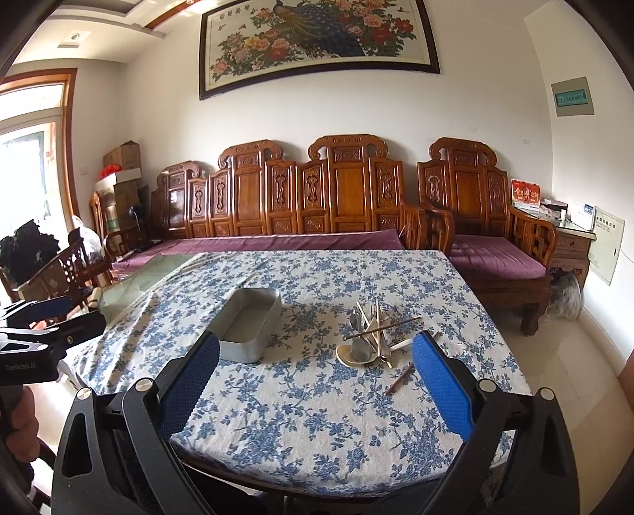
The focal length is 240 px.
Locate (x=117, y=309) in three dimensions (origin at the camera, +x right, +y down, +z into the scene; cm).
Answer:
(-68.6, 14.5, 62.8)

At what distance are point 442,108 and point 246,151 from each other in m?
1.42

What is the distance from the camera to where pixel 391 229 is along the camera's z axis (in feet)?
4.91

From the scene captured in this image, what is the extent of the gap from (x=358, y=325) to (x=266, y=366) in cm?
20.8

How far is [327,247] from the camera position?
1319mm

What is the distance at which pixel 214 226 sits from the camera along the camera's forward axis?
1.74m

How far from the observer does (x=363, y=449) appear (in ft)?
0.86

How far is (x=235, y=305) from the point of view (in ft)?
1.93

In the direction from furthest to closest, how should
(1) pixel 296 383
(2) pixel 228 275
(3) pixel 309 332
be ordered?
(2) pixel 228 275, (3) pixel 309 332, (1) pixel 296 383

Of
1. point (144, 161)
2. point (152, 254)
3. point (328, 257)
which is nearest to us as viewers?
point (328, 257)

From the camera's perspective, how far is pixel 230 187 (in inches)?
65.43

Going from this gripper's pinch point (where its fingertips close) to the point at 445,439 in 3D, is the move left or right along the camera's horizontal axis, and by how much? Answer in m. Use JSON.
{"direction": "right", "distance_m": 0.186}

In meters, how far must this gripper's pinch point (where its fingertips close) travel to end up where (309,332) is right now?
0.40

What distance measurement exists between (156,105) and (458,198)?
2649 millimetres

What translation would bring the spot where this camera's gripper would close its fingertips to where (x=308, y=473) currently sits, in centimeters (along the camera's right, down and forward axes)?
(-1.1, 23.6, 10.8)

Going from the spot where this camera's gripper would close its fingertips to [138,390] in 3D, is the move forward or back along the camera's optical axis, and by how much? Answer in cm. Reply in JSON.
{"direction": "back", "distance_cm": 6.7}

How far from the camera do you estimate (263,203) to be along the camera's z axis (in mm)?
1634

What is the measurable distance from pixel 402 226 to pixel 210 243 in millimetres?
1277

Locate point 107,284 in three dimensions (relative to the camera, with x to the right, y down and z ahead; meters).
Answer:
(-1.780, 0.146, 1.521)

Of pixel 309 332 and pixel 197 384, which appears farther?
pixel 309 332

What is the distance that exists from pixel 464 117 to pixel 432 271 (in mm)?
1319

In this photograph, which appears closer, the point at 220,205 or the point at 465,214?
the point at 465,214

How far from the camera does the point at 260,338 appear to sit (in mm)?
452

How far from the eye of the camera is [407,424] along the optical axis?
0.29 m

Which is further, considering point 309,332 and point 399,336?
point 309,332

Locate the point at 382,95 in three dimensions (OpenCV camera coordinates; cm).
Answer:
(44.2, -114.5, 128.9)

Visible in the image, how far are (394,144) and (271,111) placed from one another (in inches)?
34.98
